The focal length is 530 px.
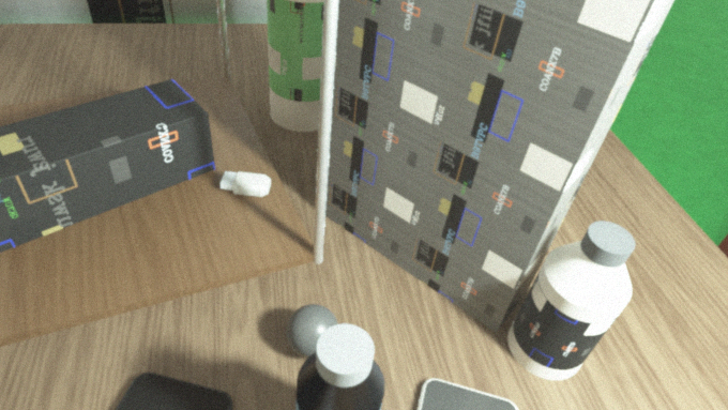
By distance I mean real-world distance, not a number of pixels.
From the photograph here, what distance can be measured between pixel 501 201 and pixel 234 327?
0.742 feet

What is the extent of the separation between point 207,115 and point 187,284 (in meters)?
0.161

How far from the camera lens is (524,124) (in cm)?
32.5

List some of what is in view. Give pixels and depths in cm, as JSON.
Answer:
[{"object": "bottle", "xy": [337, 405], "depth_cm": 27.6}, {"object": "ball", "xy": [308, 328], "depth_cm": 37.8}, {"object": "plug", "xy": [246, 183], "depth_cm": 50.8}]

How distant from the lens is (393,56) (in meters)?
0.366

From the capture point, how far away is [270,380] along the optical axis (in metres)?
0.385

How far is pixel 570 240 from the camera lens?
0.526 m

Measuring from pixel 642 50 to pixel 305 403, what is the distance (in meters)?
0.267

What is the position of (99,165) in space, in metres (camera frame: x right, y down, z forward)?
(-0.225, -0.033, 0.450)

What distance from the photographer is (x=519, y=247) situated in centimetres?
37.4

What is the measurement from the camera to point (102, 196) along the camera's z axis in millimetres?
469

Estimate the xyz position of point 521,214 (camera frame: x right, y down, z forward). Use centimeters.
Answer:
(10.7, 0.7, 35.9)

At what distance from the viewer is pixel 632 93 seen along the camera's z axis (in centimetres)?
241.9

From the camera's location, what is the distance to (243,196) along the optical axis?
20.24 inches
